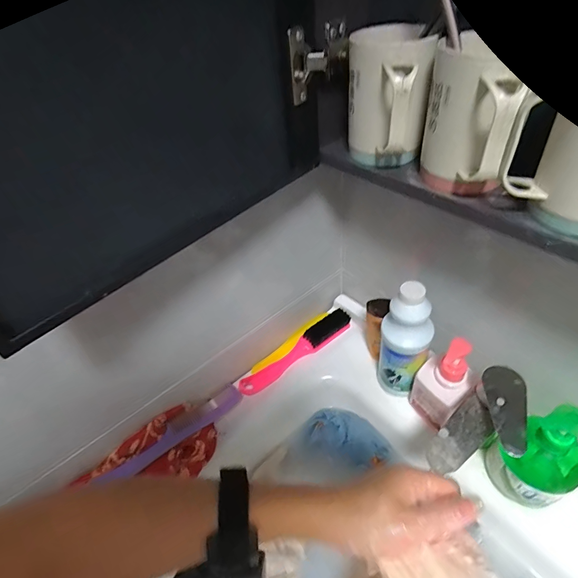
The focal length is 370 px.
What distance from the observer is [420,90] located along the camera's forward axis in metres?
0.320

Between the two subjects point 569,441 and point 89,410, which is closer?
point 569,441

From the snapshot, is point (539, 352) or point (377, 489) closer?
point (377, 489)

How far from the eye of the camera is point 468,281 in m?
0.511

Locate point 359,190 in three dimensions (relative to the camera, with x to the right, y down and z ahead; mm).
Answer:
(100, -140, 518)

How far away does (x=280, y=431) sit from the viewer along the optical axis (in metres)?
0.568

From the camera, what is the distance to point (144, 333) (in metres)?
0.433

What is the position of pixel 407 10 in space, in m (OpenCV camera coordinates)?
(0.120, -0.283, 0.372)

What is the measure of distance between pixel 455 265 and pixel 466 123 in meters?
0.273

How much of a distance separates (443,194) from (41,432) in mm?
497

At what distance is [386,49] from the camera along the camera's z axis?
31.7 centimetres

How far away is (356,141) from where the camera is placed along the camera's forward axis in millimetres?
370

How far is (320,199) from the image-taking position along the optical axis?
1.688ft

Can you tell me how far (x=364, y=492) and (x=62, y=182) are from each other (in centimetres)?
29.2

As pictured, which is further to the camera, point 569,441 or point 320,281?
point 320,281

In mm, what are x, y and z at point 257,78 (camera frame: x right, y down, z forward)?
(-28, -187, 325)

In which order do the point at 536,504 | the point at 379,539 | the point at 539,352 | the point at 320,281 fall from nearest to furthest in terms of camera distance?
1. the point at 379,539
2. the point at 536,504
3. the point at 539,352
4. the point at 320,281

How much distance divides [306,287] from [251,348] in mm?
135

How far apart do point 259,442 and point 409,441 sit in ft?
0.723

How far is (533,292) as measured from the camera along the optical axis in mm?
510

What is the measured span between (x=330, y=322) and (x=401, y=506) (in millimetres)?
376

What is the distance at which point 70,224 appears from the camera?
0.265m

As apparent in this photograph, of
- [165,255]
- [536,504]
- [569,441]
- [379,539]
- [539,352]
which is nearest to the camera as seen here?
[379,539]
